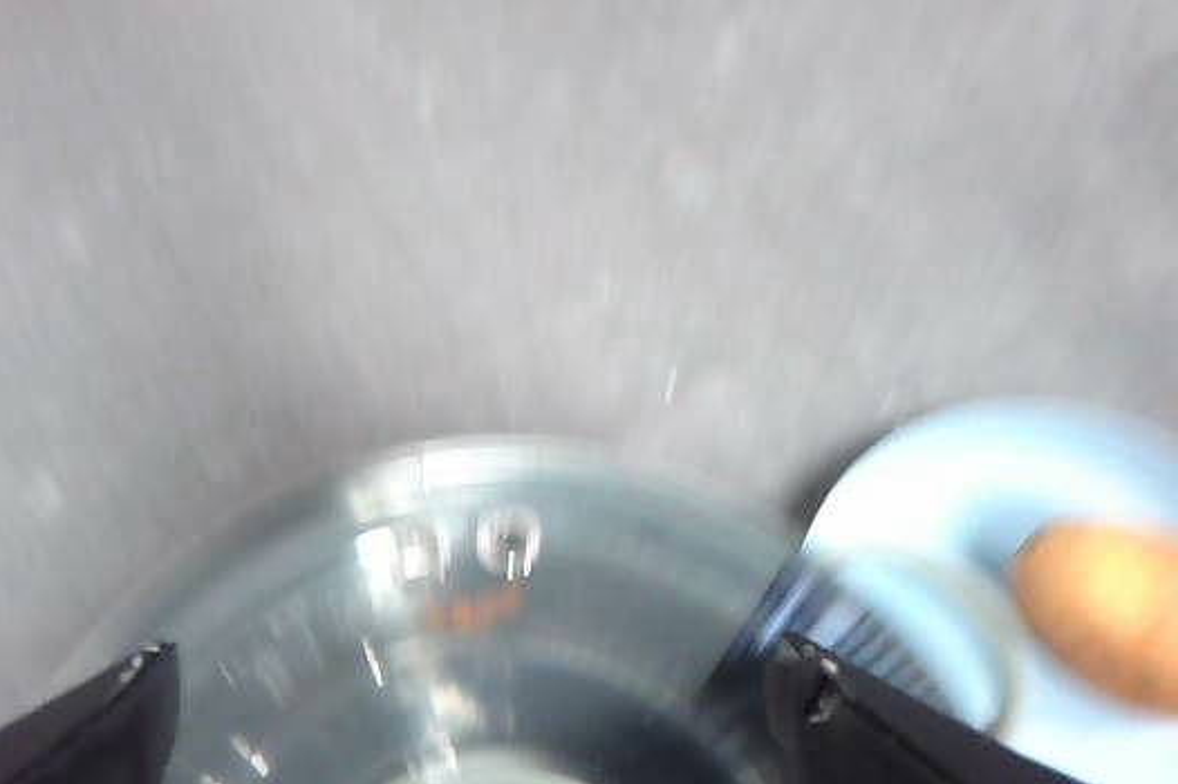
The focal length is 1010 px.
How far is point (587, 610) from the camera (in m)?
0.291
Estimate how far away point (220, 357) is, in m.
0.450
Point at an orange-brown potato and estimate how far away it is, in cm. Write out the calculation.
Pixel: (1096, 585)
Endpoints: (1094, 523), (1094, 684)
Apparent span = 684 - 523 = 161 px
Real span ≈ 5.7 cm
Depth = focal length * real span / apparent span = 1010 * 5.7 / 161 = 35.8 cm
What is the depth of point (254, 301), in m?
0.462
